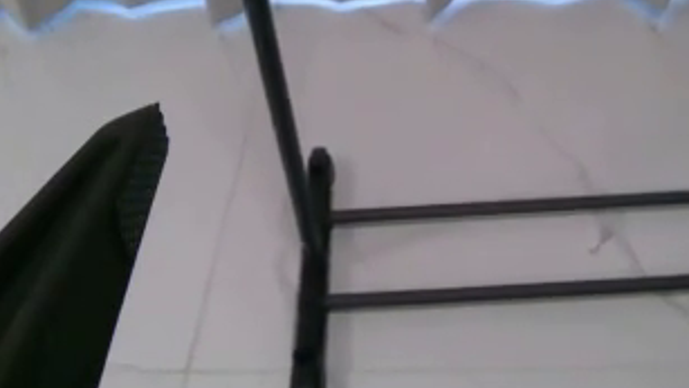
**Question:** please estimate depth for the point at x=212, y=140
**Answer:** Close to 119.3 centimeters.

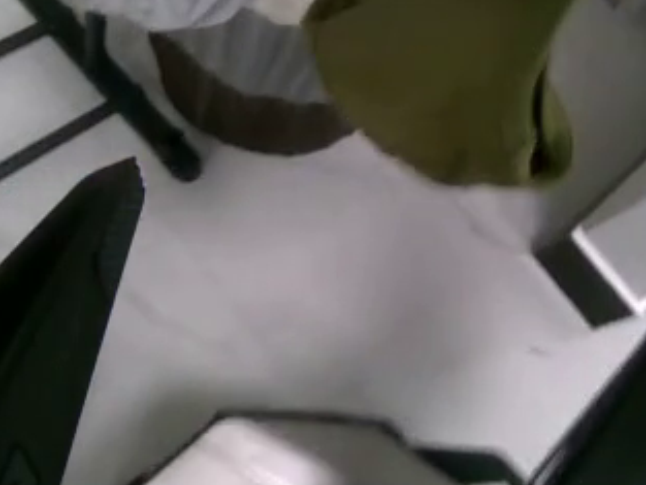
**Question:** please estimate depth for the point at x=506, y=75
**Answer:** Close to 25.5 centimeters.

